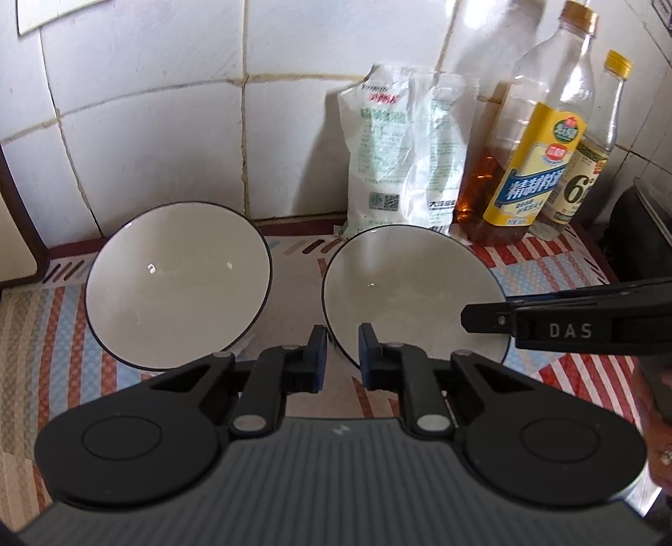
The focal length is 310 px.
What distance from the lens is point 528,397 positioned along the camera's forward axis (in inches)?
2.38

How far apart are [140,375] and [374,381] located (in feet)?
0.549

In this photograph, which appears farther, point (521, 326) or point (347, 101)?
point (347, 101)

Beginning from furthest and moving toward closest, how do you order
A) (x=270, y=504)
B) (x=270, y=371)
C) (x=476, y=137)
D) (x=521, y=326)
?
(x=476, y=137), (x=521, y=326), (x=270, y=371), (x=270, y=504)

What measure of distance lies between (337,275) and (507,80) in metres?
0.239

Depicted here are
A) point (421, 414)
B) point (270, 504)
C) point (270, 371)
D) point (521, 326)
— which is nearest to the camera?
point (270, 504)

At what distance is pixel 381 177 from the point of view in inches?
9.07

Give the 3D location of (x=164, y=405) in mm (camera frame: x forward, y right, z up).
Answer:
(60, -41, -35)

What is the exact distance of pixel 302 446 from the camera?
0.052 metres

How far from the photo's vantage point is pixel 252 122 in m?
0.214

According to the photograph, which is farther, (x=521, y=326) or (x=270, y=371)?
(x=521, y=326)

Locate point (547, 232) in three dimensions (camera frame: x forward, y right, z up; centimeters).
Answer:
(32.2, 25.5, 3.2)

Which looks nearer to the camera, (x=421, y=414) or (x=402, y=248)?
(x=421, y=414)

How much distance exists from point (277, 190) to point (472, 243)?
0.657ft

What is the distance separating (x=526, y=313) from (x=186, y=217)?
20.8 cm

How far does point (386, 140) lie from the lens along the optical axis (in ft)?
0.728

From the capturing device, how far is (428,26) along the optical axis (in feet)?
0.591

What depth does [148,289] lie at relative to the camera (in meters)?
0.180

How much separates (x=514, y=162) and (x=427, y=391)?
235mm

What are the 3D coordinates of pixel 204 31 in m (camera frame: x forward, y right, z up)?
(0.148, -0.086, 0.146)

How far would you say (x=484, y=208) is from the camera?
0.279m

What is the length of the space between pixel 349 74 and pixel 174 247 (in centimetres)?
17.5

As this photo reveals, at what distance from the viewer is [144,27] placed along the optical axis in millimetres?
128
